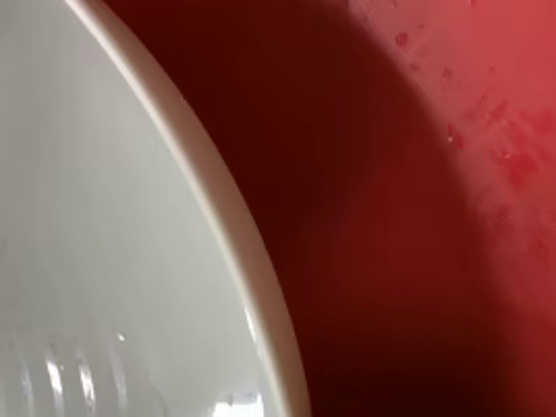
Q: What's the camera depth reading for point column 220, row 276, in centimetres?
A: 10.3 cm
Q: what depth is point column 214, row 301 at
I need it in centimetres.
A: 10.5 cm
Q: What's the distance to point column 264, row 156 from the camera position, in centimetres?
A: 10.4 cm
Q: Camera distance of point column 457, row 330, in centimetres?
A: 9.1 cm
Q: How far from point column 372, row 81 is point column 395, row 113, in centimetres?
A: 0.5 cm
Q: Can you tell how far point column 372, row 81 is from the camera, in centimetres?
A: 9.3 cm
Q: How do point column 395, row 113 and point column 104, row 316 compare, which is closer to the camera?
A: point column 395, row 113
Q: For the log: distance between point column 104, row 316 and point column 214, row 301, in centimetres?
A: 2.5 cm
